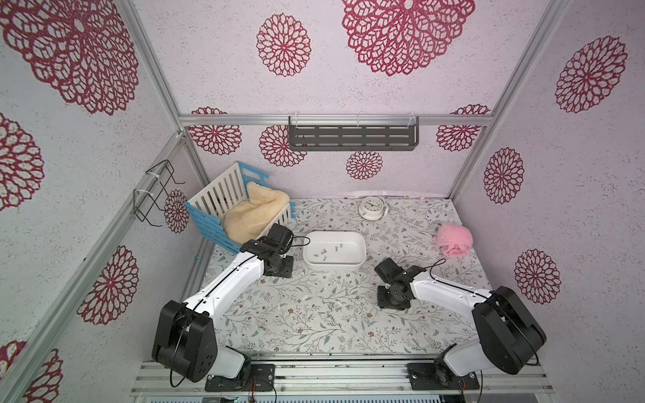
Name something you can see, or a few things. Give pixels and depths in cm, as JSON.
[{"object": "cream plush cloth", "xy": [264, 203], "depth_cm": 111.7}, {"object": "white storage box", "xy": [325, 248], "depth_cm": 105.3}, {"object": "white alarm clock", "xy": [372, 208], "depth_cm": 115.1}, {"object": "pink plush toy", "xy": [454, 240], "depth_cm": 96.8}]
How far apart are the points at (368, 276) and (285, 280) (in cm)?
32.2
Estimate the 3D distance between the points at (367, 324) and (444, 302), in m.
0.367
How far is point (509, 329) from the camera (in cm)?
44.3
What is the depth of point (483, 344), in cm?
47.6
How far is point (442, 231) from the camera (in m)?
1.037
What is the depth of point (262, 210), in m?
1.067
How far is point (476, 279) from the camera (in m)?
0.966
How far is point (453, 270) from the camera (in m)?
0.991
